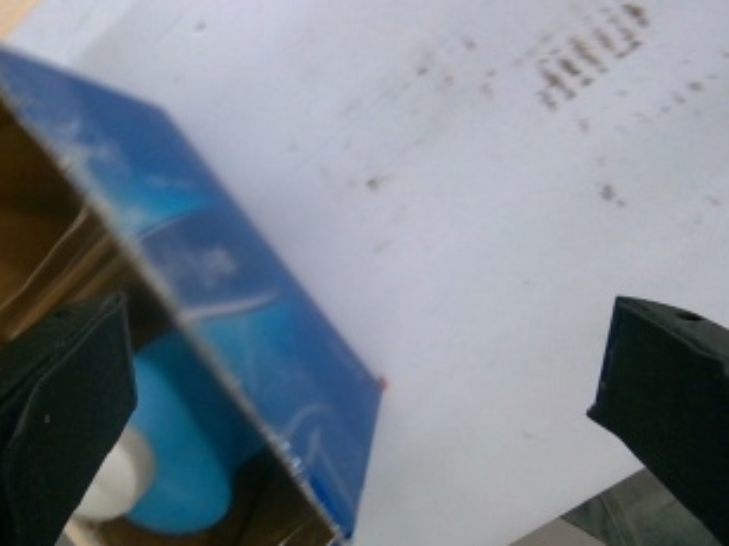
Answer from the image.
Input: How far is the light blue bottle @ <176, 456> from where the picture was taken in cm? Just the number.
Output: 19.1
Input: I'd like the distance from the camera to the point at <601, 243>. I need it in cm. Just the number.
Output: 33.7
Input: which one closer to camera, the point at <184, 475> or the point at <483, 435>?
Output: point at <184, 475>
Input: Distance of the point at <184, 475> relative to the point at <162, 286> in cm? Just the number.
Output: 7.5
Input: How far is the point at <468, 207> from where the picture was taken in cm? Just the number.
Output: 33.8
